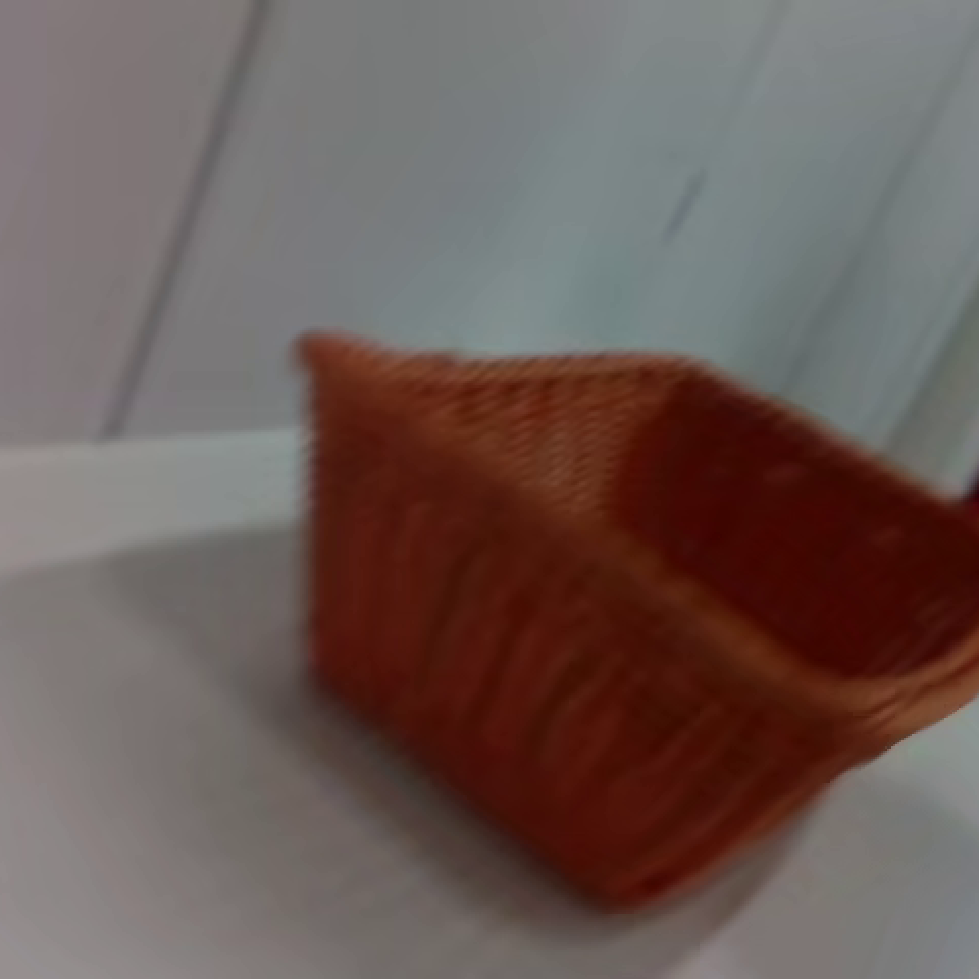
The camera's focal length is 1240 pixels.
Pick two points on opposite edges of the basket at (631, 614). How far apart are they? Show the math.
Actual size: about 18.2 cm
Opposite edges: (313, 448), (876, 753)
Apparent size = sqrt((876 - 313)^2 + (753 - 448)^2) = 640 px
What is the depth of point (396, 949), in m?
0.311
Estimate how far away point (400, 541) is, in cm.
35.5
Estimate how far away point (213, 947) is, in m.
0.288
